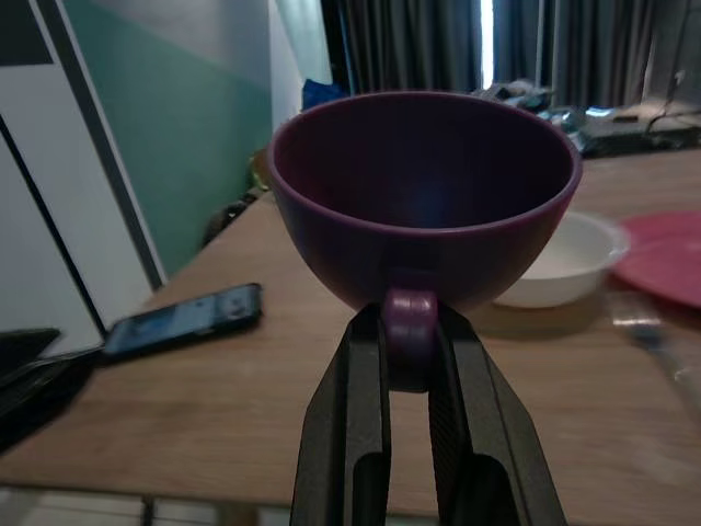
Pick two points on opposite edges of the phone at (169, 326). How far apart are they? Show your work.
True size ≈ 15.3 cm
Endpoints: (105, 344), (260, 302)
Size in pixels = √((260 - 105)² + (344 - 302)²) = 161 px
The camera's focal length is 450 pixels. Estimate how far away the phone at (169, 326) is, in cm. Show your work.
Distance from the camera = focal length · true size / size in pixels = 450 · 15.3 / 161 = 42.8 cm
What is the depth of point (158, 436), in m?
0.31
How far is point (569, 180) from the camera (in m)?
0.11
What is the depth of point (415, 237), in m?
0.10
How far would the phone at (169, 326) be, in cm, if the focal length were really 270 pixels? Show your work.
Distance from the camera = focal length · true size / size in pixels = 270 · 15.3 / 161 = 25.7 cm
